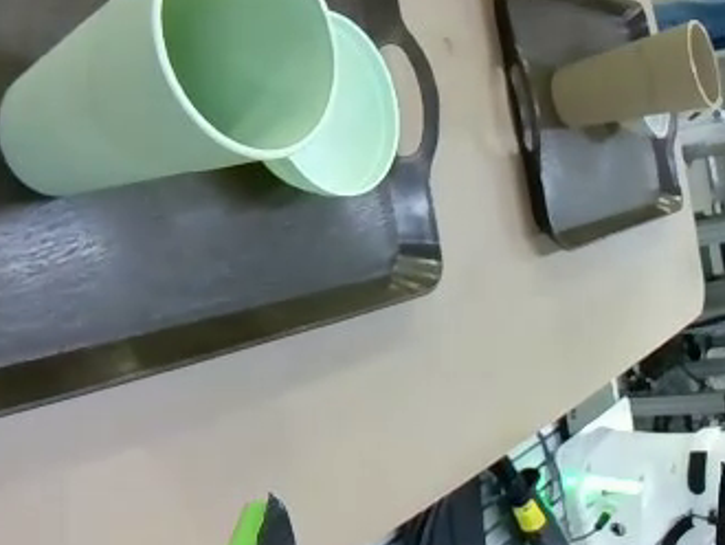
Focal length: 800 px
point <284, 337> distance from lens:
46 centimeters
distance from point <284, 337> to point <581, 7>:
62 centimeters
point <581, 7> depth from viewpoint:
88 centimeters
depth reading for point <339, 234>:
54 centimeters
